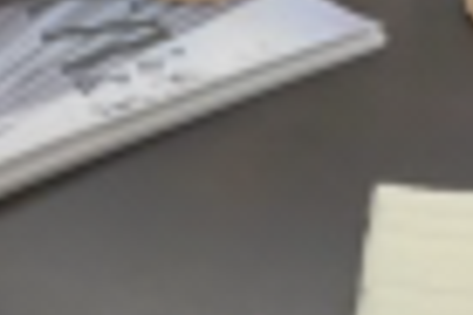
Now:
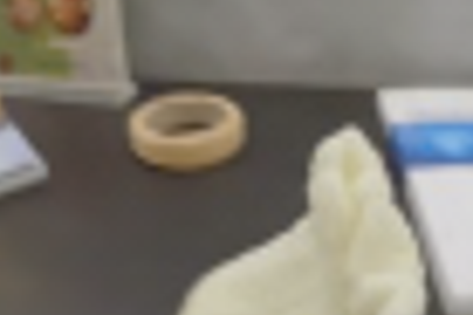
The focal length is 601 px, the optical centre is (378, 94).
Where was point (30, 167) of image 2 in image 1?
[363, 33]
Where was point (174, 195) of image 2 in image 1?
out of view
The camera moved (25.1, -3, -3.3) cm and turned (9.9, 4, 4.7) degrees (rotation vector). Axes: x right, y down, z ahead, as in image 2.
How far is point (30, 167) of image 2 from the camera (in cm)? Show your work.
In image 1: (363, 33)
Lens distortion: too large to triangulate
Depth ≈ 43.9 cm
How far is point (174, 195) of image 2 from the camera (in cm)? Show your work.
In image 1: out of view, so can't triangulate
Depth ≈ 44.1 cm
